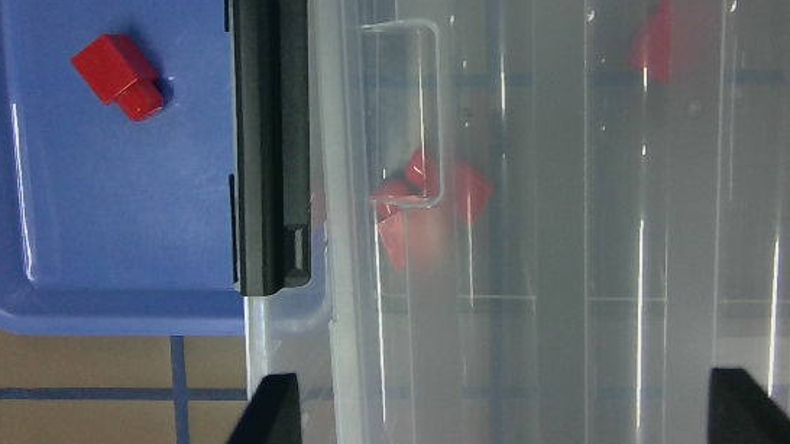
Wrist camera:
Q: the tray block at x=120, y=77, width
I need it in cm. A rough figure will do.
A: 4 cm
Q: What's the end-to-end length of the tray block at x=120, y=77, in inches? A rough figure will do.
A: 2 in
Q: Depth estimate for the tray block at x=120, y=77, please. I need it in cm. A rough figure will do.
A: 44 cm
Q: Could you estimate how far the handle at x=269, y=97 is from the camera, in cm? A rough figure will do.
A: 30 cm
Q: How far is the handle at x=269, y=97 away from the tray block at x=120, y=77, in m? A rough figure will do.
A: 0.20 m
